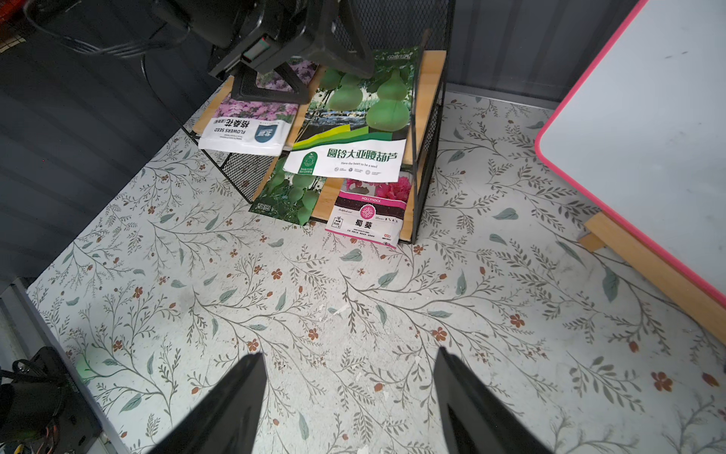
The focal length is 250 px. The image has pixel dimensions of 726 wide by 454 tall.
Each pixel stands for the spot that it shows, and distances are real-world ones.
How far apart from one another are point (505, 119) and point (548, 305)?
0.290 m

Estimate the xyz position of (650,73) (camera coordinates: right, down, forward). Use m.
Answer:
(0.281, -0.130, 0.238)

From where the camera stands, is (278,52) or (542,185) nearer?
(278,52)

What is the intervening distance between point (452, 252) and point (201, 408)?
0.342m

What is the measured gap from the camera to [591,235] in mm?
314

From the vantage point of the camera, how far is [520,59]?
0.435 m

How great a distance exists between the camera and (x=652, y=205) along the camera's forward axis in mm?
257

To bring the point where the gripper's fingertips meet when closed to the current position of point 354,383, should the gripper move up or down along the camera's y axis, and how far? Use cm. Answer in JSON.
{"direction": "down", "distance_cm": 13.2}

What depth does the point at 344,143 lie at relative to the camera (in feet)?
0.840

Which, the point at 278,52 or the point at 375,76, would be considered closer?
the point at 278,52

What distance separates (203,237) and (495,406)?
0.497 metres

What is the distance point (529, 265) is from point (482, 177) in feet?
0.457

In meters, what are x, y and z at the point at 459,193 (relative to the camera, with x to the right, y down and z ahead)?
(0.168, -0.042, 0.394)

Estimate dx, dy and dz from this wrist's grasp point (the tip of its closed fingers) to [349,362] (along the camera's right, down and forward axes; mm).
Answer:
(-3, 114, 226)

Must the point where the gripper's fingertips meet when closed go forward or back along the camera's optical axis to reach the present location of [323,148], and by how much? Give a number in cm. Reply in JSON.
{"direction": "forward", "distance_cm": 16.4}

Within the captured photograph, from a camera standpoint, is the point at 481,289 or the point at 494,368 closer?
the point at 494,368

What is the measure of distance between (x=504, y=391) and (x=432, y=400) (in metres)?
0.078

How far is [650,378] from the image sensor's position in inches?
10.18

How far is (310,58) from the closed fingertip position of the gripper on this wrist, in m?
0.189

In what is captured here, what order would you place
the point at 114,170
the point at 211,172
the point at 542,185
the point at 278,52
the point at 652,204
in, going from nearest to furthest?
the point at 278,52 → the point at 652,204 → the point at 542,185 → the point at 211,172 → the point at 114,170

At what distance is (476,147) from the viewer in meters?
0.423

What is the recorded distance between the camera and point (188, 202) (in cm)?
50.8

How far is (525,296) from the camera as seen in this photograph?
314mm

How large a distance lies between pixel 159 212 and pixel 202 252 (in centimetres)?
15.6

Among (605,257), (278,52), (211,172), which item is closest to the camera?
(278,52)

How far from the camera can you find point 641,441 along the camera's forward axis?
0.790 ft

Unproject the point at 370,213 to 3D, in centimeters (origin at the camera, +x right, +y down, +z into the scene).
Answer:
(2.8, -1.3, 39.2)
